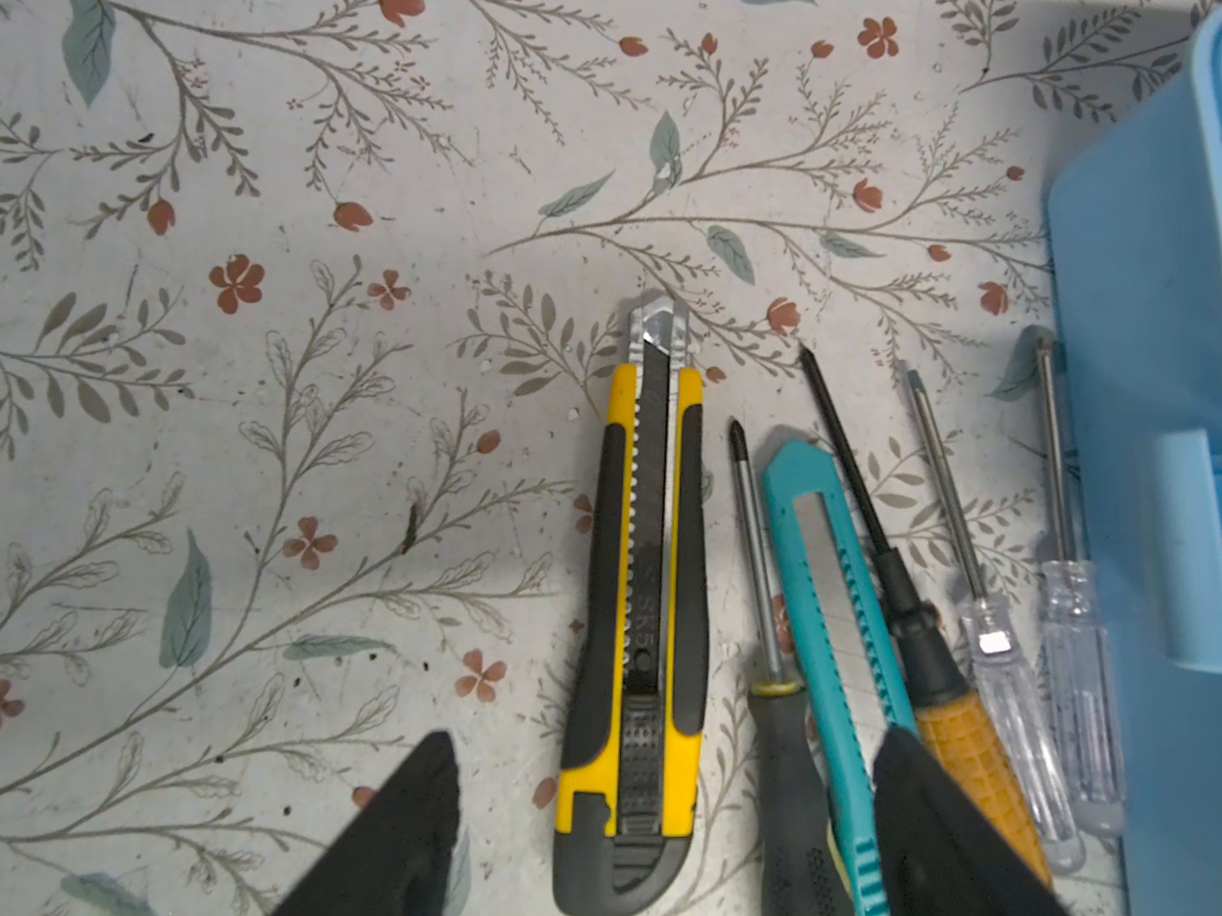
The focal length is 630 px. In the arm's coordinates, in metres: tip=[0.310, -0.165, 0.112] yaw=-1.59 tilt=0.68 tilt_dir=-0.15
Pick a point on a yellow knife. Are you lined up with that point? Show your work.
Yellow knife: at (644, 623)
Going straight down, the gripper lands at: (627, 669)
Gap right in the picture ≈ 0.006 m
Gap up in the picture ≈ 0.012 m
Picture right, in the arm's axes = (cos(yaw), sin(yaw)) = (cos(-1.59), sin(-1.59)) = (-0.019, -1.000)
Picture up, in the arm's axes = (-sin(yaw), cos(yaw)) = (1.000, -0.019)
Move = gap right × picture right + gap up × picture up = 0.006 × (-0.019, -1.000) + 0.012 × (1.000, -0.019) = (0.012, -0.006) m
Goal = tip + move = (0.310, -0.165) + (0.012, -0.006) = (0.322, -0.171) m
Length of the move = √(0.012² + (-0.006)²) = 0.013 m
Lined up (within 0.02 m)? 0.013 < 0.02, so yes
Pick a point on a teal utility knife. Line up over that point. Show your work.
Teal utility knife: at (831, 603)
Going straight down, the gripper lands at: (627, 669)
Gap right in the picture ≈ 0.066 m
Gap up in the picture ≈ 0.014 m
Picture right, in the arm's axes = (cos(yaw), sin(yaw)) = (cos(-1.59), sin(-1.59)) = (-0.019, -1.000)
Picture up, in the arm's axes = (-sin(yaw), cos(yaw)) = (1.000, -0.019)
Move = gap right × picture right + gap up × picture up = 0.066 × (-0.019, -1.000) + 0.014 × (1.000, -0.019) = (0.013, -0.066) m
Goal = tip + move = (0.310, -0.165) + (0.013, -0.066) = (0.323, -0.231) m
Length of the move = √(0.013² + (-0.066)²) = 0.067 m
Lined up to begin with (within 0.02 m)? 0.067 ≥ 0.02, so no
